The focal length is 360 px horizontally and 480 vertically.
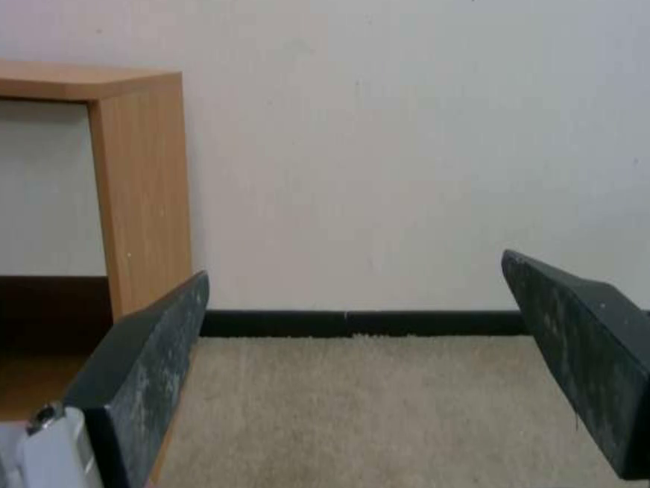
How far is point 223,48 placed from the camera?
0.70m

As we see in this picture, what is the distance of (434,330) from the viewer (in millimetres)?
956

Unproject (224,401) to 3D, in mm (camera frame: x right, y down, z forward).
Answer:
(-200, 233, 730)

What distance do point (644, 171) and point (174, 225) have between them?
1088 mm

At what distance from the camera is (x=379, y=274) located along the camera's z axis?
892mm

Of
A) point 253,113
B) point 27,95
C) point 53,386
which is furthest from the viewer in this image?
point 253,113

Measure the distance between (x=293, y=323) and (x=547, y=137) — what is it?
681 millimetres

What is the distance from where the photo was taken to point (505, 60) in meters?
0.77

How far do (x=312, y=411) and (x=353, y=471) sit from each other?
12.8 centimetres

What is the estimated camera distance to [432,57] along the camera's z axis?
2.456 feet

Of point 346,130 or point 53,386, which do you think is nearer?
point 53,386

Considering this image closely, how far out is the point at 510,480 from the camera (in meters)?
0.63

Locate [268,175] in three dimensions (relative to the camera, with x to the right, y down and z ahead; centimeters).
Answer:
(-12.2, -11.1, 78.7)

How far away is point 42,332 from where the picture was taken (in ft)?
2.34

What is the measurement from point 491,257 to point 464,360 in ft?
0.67

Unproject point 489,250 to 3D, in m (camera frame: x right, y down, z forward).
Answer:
(0.409, 0.011, 0.903)

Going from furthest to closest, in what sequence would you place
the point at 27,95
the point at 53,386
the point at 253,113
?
1. the point at 253,113
2. the point at 53,386
3. the point at 27,95

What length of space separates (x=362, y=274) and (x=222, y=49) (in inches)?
18.94

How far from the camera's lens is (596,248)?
937mm

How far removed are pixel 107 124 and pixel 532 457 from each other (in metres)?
0.79

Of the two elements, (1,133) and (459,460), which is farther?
(459,460)

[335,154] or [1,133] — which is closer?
[1,133]

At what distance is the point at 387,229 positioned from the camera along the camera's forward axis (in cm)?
85.7
